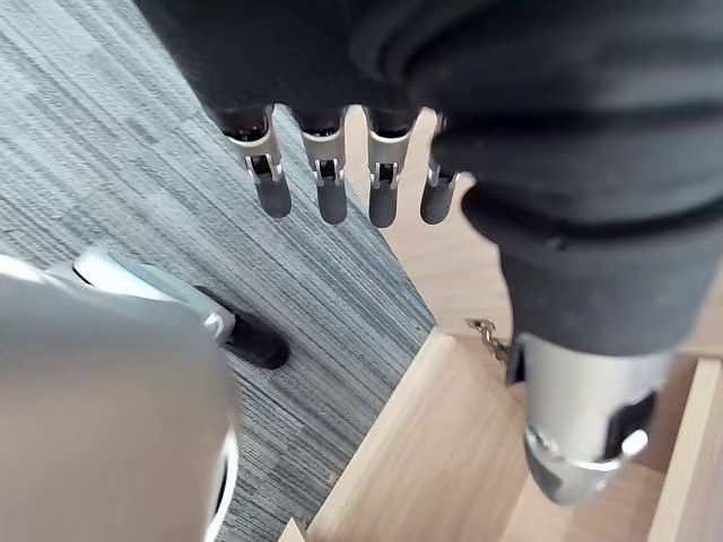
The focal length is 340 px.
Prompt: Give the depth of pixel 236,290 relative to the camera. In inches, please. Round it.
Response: About 22 in

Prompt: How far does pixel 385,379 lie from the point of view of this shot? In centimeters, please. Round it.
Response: About 69 cm

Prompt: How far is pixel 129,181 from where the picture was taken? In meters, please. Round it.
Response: About 0.50 m

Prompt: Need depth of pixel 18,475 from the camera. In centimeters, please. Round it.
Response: About 8 cm

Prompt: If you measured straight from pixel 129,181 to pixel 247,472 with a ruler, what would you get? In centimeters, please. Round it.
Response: About 48 cm

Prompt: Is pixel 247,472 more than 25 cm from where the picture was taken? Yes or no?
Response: Yes

